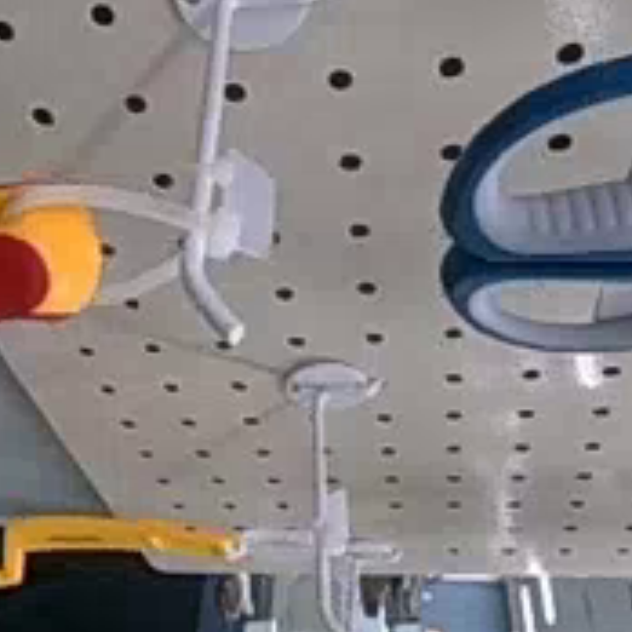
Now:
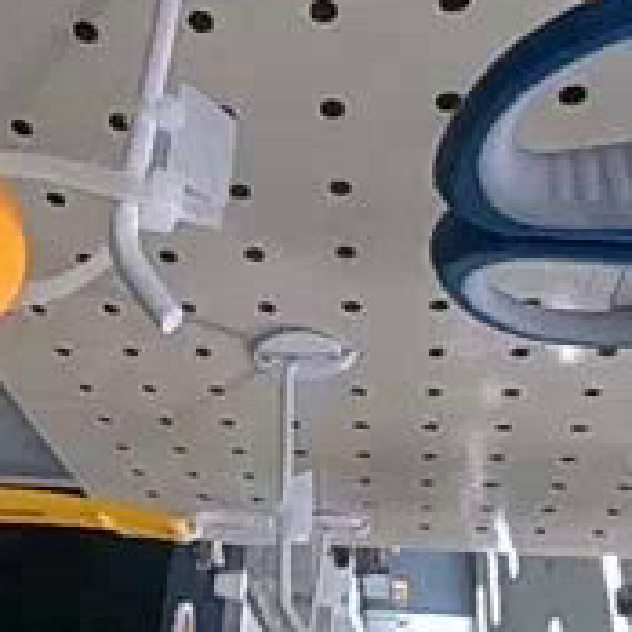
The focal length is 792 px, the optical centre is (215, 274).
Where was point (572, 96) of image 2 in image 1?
[558, 143]
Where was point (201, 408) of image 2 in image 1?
[237, 440]
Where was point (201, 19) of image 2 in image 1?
[235, 91]
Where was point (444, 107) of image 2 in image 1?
[448, 157]
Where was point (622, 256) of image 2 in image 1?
[593, 274]
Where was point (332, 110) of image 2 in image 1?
[350, 164]
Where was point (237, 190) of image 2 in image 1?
[274, 235]
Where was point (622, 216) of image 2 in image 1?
[588, 241]
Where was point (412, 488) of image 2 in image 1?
[440, 511]
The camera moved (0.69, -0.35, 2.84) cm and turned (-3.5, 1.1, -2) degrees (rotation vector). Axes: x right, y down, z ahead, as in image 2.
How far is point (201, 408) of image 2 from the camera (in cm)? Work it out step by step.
Match in image 1: (237, 440)
Lens distortion: small
Without the rotation = (237, 440) rotated by (3.5, -1.1, 2) degrees = (217, 390)
Shift in y = 390 - 408 = -18 px
Pixels from centre = 390 - 274 = 116 px
Depth = (focal length * move down - pixels from centre * move ahead) / shift = (792 * (-0.35) - 116 * 2.84) / (-18) = (-277.2 - 329.44) / (-18) = -606.64 / (-18) = 33.7 cm
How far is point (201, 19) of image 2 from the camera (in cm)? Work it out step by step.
Match in image 1: (235, 91)
Lens distortion: small
Without the rotation = (235, 91) rotated by (3.5, -1.1, 2) degrees = (227, 40)
Shift in x = 227 - 201 = 26 px
Pixels from centre = 227 - 215 = 12 px
Depth = (focal length * move right - pixels from centre * move ahead) / shift = (792 * 0.69 - 12 * 2.84) / 26 = (546.48 - 34.08) / 26 = 512.4 / 26 = 19.7 cm
